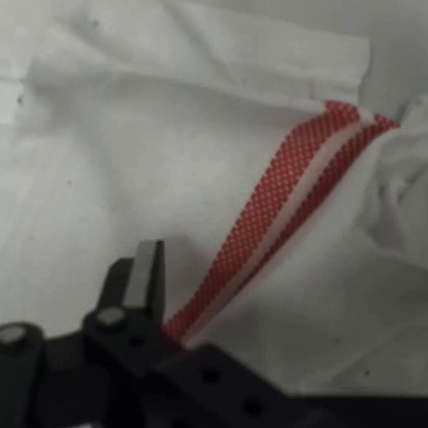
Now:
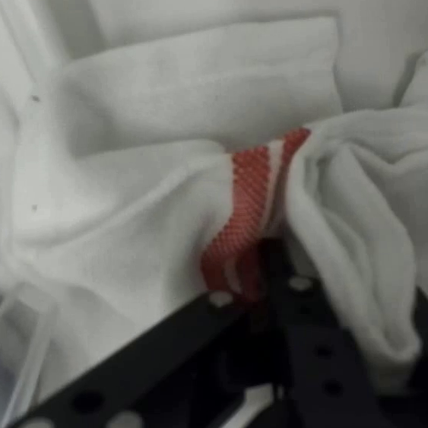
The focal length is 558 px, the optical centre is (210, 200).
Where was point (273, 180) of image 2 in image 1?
moved
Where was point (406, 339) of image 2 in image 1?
on the gripper
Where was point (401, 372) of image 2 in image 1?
on the gripper
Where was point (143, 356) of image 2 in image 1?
on the gripper
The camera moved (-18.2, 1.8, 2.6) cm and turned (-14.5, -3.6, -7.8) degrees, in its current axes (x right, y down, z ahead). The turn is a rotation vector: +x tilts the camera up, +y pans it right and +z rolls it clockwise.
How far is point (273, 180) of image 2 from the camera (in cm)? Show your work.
Match in image 1: it moved, so can't triangulate
Estimated depth ≈ 15.0 cm
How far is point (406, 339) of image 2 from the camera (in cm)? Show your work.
Match in image 1: it moves with the camera, so can't triangulate
Estimated depth ≈ 10.9 cm
